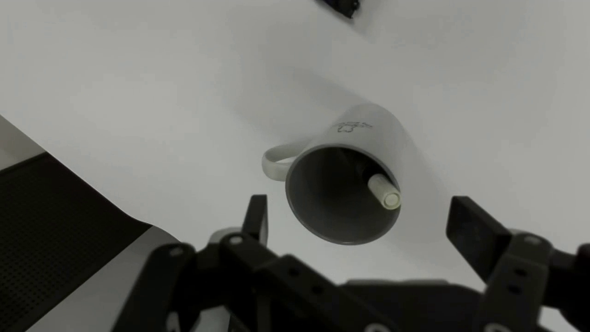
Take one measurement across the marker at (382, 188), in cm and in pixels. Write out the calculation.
True span ≈ 2.8 cm
Endpoints: (372, 176), (398, 207)
Span in pixels = √((398 - 372)² + (207 - 176)²) = 40 px
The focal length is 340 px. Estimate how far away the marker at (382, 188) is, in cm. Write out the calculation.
Distance = focal length × true span / span in pixels = 340 × 2.8 / 40 = 23.8 cm
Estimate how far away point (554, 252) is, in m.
0.117
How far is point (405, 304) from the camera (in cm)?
8.8
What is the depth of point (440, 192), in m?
0.354
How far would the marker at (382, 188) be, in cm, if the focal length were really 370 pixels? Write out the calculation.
Distance = focal length × true span / span in pixels = 370 × 2.8 / 40 = 25.9 cm
